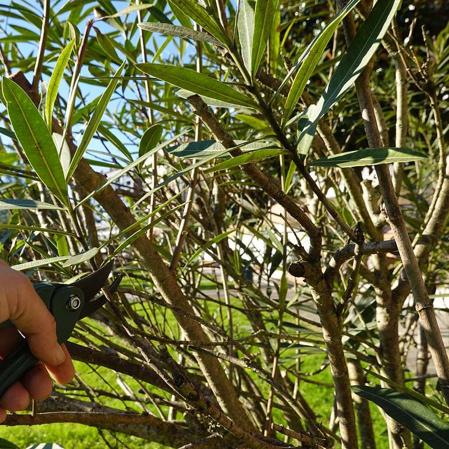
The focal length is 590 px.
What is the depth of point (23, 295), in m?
0.55
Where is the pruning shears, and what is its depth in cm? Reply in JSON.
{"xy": [19, 357], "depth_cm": 61.6}
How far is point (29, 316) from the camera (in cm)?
56.2
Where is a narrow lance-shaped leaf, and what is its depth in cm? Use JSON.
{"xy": [35, 138], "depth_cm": 45.0}
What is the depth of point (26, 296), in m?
0.55
